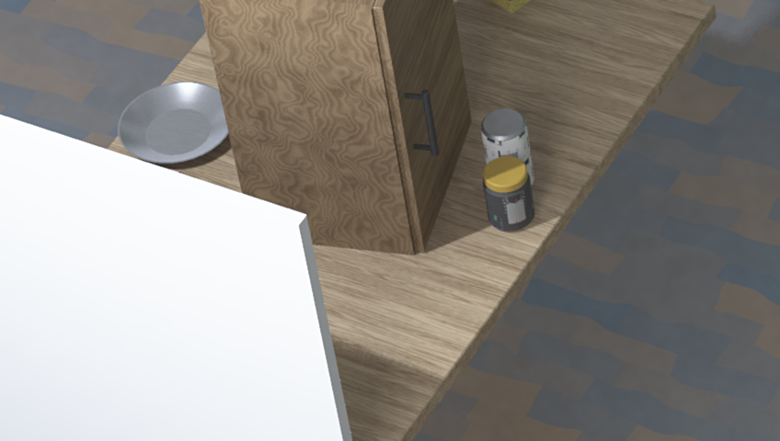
**Find the depth of pixel x=429, y=55. In metres, please.**
5.05 m

**From the camera, how far is the jar seen at x=508, y=194? In metres, please.**
5.09 m

**How far does the camera sit from the plate seen at x=173, y=122? In metres, please.**
5.40 m

**What distance separates pixel x=166, y=141 from the camera? In metres, please.**
5.37 m

**Is pixel x=556, y=437 or is pixel x=326, y=181 the farther one from the camera?**
pixel x=556, y=437

